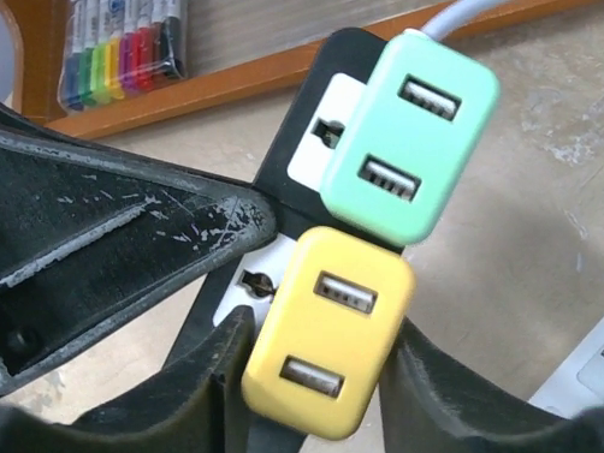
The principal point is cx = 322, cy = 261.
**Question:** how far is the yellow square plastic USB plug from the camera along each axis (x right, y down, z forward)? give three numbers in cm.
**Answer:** (0.5, 0.7, 11.6)

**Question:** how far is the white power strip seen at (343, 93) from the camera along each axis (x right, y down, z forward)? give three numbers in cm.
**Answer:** (0.6, -4.8, 14.9)

